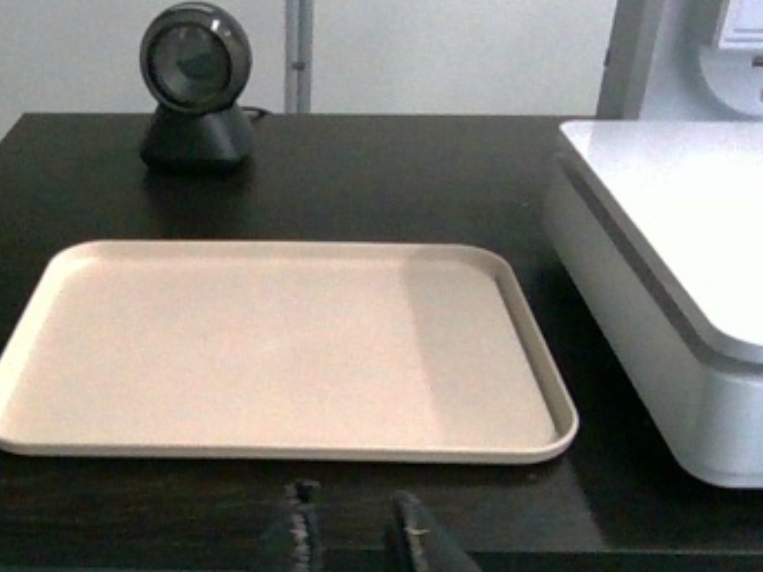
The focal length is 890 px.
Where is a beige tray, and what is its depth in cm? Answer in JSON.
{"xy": [313, 351], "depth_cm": 51.3}
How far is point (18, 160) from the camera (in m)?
0.776
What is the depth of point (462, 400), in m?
0.471
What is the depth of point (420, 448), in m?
0.426
